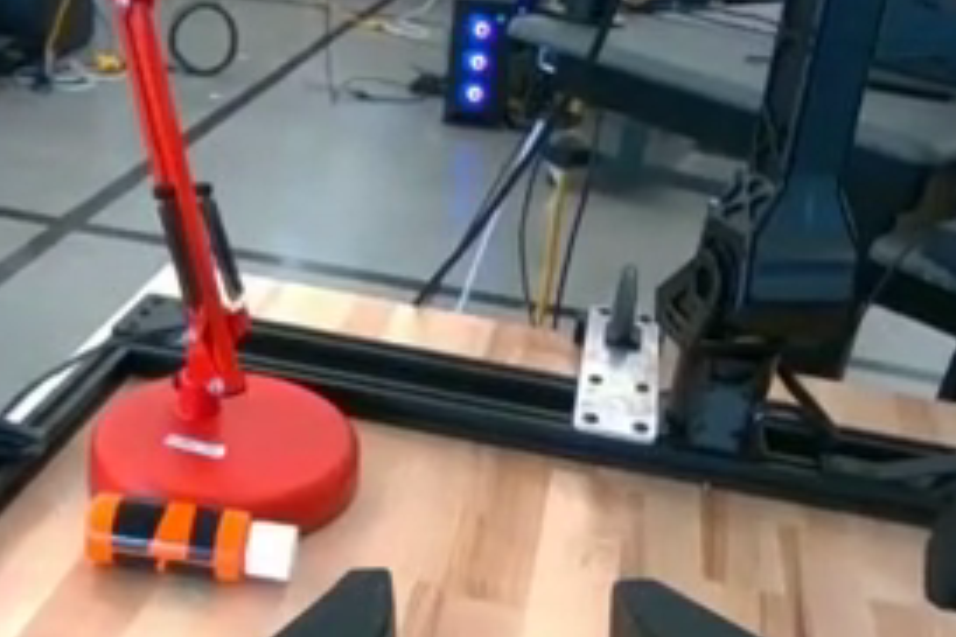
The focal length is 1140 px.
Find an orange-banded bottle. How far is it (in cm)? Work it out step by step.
Pixel: (187, 537)
Opposite edges: (89, 526), (294, 552)
Apparent size = √((294 − 89)² + (552 − 526)²) = 207 px
Actual size ≈ 9.8 cm
Depth = focal length × actual size ÷ apparent size = 1140 × 9.8 ÷ 207 = 54.0 cm
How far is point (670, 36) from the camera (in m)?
1.117
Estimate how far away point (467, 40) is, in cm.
414.9
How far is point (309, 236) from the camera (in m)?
3.176
